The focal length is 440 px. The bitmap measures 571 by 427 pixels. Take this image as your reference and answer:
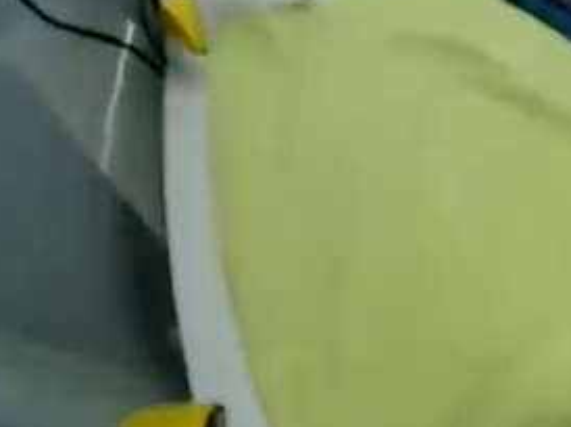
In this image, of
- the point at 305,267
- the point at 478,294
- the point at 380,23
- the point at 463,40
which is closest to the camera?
the point at 478,294

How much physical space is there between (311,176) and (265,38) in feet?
0.50

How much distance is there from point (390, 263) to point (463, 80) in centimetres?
11.9

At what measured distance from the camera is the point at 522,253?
145 millimetres

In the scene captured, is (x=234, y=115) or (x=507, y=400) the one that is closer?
(x=507, y=400)

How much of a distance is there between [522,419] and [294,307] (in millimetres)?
90

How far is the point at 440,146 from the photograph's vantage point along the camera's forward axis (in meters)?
0.19

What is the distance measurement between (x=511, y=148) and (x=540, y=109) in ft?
0.11

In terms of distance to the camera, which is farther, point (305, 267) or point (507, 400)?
point (305, 267)

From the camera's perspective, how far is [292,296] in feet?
0.55

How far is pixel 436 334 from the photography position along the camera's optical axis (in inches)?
5.45

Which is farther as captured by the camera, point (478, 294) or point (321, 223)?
point (321, 223)

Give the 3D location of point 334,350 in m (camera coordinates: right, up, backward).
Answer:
(0.016, -0.048, -0.148)

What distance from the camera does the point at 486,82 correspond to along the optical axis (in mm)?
208

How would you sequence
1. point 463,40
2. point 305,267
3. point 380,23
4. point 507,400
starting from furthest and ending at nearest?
point 380,23 → point 463,40 → point 305,267 → point 507,400

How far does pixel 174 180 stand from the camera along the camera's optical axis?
0.777 ft

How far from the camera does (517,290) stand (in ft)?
0.45

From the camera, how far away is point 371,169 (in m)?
0.19

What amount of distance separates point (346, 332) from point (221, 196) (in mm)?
97

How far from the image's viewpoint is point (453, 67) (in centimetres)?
22.3

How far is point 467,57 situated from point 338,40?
8.8cm

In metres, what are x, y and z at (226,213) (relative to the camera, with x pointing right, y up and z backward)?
(-0.028, 0.000, -0.206)

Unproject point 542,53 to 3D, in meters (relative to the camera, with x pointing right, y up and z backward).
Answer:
(0.145, 0.096, -0.211)
